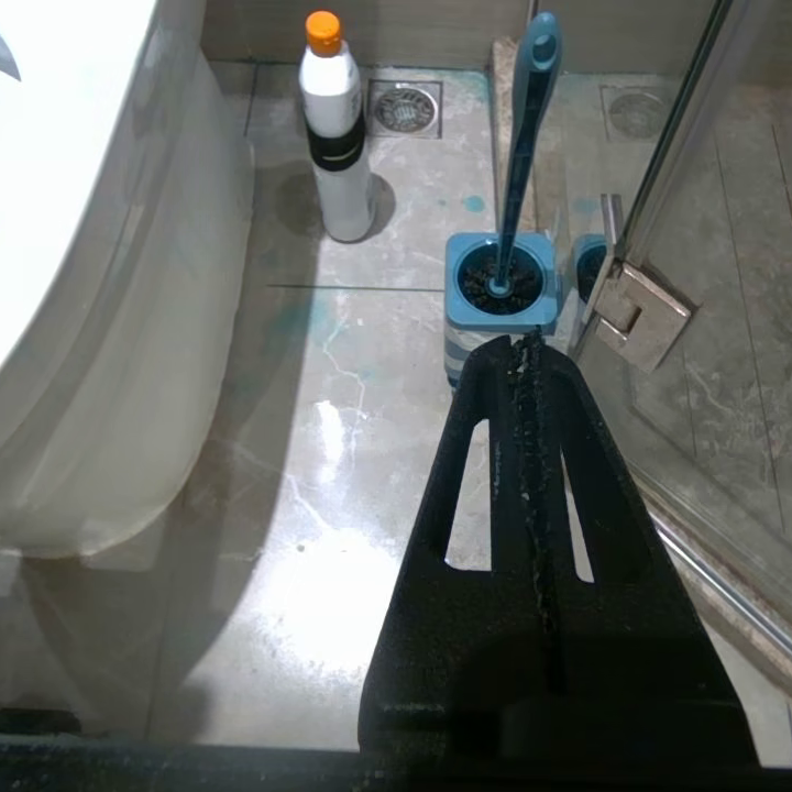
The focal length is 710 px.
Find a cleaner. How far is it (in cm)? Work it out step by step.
Location: (330, 80)
Endpoints: (308, 130), (364, 122)
Apparent size = sqrt((364 - 308)^2 + (130 - 122)^2) = 57 px
Actual size: about 5.4 cm
Distance = focal length * actual size / apparent size = 710 * 5.4 / 57 = 67.3 cm
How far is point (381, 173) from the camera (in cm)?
87.8
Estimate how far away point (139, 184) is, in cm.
43.7
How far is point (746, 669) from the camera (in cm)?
64.1
